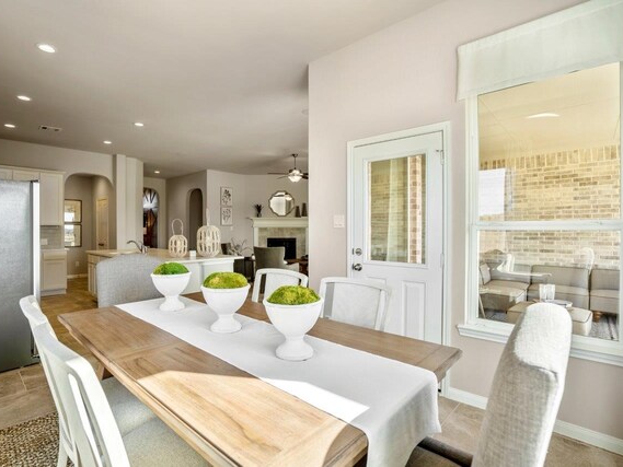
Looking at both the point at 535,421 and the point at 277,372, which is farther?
the point at 277,372

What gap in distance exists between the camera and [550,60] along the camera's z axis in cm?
204

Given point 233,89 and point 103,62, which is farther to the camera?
point 233,89

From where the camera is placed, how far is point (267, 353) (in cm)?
125

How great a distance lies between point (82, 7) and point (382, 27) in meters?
2.20

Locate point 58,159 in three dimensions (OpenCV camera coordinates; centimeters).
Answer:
(-477, -140, 631)

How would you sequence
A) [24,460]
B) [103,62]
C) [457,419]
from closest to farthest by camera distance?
[24,460] → [457,419] → [103,62]

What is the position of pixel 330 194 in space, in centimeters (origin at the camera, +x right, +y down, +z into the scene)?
(17, -36, 313)

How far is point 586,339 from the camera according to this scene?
199 cm

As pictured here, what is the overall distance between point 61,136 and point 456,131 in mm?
6082

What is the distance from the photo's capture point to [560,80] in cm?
211

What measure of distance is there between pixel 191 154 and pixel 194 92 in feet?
11.1

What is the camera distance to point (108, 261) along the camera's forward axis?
2.29 m

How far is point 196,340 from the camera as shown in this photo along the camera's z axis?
1.39 metres

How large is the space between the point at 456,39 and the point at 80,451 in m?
2.91

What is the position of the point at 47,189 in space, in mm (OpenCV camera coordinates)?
(-4672, -775, 5923)

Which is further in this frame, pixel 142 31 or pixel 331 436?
pixel 142 31

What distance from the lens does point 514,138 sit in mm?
2291

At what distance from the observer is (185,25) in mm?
2615

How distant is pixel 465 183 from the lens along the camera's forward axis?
2.36 metres

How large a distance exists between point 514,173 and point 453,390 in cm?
154

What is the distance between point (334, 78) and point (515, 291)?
2.24 m

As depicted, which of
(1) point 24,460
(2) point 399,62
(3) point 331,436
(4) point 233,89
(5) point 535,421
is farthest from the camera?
(4) point 233,89
